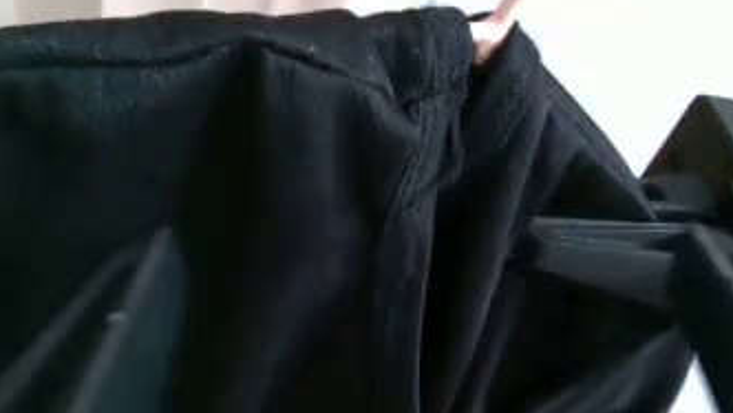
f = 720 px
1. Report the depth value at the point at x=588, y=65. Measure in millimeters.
1275 millimeters
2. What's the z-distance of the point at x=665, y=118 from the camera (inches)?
48.1 inches
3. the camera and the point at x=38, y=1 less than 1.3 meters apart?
yes
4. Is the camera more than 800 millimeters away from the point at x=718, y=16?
yes
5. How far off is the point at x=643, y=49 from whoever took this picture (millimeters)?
1205 millimeters
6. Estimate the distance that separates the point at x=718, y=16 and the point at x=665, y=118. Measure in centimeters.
17.8 centimeters
